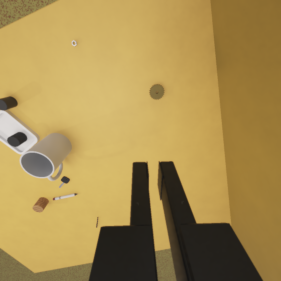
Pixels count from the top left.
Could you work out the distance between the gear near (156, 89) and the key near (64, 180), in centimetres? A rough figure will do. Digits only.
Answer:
42
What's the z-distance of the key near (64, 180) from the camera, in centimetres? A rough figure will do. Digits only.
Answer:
50
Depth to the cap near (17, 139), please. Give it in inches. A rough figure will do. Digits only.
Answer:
15
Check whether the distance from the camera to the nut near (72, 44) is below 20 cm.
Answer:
Nope
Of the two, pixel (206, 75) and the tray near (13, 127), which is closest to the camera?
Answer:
pixel (206, 75)
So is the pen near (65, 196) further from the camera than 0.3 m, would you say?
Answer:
Yep
